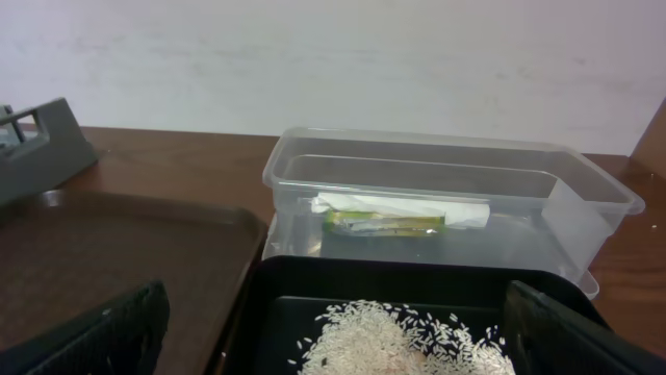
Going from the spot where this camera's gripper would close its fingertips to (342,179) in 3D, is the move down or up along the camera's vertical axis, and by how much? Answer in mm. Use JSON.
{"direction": "up", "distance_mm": 42}

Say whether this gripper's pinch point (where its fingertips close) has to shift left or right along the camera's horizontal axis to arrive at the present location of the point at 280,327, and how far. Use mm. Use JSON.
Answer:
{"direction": "left", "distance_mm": 40}

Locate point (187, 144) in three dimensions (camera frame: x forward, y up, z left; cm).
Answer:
(57.6, 7.1, 24.3)

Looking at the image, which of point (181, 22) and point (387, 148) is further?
point (181, 22)

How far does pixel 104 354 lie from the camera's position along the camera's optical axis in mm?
71

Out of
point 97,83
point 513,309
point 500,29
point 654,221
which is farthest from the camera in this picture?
point 97,83

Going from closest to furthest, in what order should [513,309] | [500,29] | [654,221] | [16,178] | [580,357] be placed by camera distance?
[580,357] → [513,309] → [16,178] → [654,221] → [500,29]

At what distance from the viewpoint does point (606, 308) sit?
31.5cm

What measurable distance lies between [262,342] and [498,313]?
0.678 feet

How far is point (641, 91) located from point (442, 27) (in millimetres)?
364

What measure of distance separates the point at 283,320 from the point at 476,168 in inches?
10.69

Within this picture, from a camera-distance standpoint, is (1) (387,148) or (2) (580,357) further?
(1) (387,148)

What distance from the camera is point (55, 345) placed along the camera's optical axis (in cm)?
6.0

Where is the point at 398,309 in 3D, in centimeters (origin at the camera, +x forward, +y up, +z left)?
(29.8, -11.0, -6.0)

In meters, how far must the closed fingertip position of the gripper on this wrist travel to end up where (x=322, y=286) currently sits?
0.21

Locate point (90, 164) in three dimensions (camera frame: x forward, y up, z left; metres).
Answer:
(0.496, 0.032, 0.356)

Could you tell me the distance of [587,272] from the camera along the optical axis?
0.33 m

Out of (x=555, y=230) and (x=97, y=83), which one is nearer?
(x=555, y=230)

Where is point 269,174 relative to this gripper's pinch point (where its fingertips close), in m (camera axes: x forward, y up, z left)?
(0.193, 0.044, 0.052)

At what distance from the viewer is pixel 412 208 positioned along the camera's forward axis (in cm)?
36.6

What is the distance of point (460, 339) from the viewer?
0.900 feet

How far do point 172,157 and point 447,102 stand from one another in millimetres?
468

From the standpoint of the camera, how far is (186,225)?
0.38m

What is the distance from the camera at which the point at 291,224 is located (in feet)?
1.02

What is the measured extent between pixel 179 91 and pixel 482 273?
547 mm

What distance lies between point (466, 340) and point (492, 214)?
0.15 m

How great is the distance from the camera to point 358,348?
0.26 metres
